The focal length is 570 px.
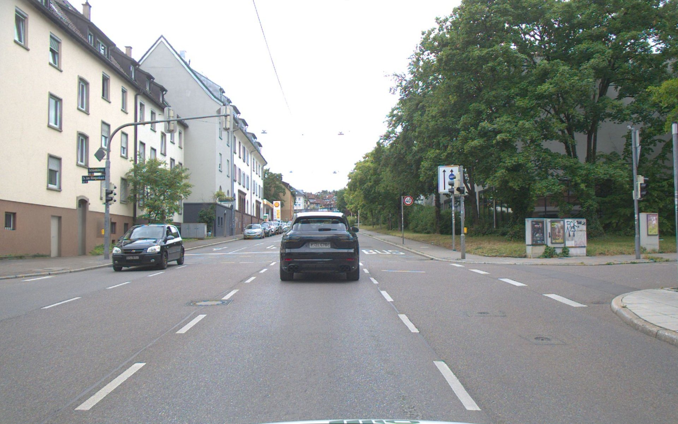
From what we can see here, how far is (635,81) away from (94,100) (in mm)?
30523

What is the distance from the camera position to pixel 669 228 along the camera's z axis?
114 ft

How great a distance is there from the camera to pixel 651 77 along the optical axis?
28.6 m

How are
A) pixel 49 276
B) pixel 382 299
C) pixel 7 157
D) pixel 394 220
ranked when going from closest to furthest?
pixel 382 299, pixel 49 276, pixel 7 157, pixel 394 220

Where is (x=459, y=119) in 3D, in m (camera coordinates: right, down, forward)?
(5.95, -4.38, 29.57)

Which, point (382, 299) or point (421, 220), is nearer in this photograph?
point (382, 299)

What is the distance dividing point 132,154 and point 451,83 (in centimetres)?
2274

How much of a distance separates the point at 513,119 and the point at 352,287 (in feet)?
58.7

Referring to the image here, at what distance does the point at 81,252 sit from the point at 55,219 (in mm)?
1741

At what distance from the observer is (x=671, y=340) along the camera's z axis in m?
7.03

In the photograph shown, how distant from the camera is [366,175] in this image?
70781mm

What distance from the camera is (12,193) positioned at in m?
24.3

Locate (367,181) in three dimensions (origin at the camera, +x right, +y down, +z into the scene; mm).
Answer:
(2871, -3264, 71008)

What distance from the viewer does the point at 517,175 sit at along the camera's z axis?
27634mm

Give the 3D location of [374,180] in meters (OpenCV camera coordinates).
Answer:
(3.13, -2.77, 59.26)

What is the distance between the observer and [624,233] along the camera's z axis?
34.8 meters

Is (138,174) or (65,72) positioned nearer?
(65,72)

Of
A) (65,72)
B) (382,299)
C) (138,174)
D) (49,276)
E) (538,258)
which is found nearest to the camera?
(382,299)

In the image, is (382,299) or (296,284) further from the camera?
(296,284)

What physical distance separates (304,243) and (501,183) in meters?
16.7

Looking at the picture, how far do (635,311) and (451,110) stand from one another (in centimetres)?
2217

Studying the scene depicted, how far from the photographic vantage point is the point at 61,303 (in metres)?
10.8

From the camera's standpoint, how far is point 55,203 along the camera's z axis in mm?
28239
